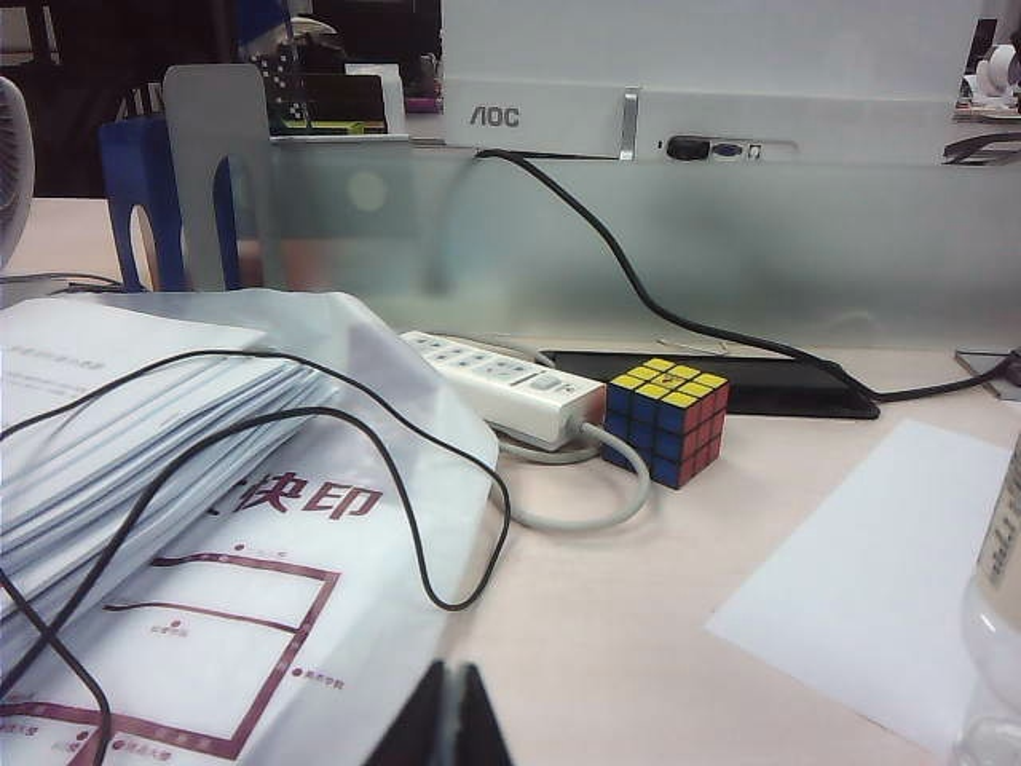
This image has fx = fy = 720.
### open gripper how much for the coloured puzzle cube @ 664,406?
I'd say 3.1 inches.

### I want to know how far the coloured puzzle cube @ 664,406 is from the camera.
17.2 inches.

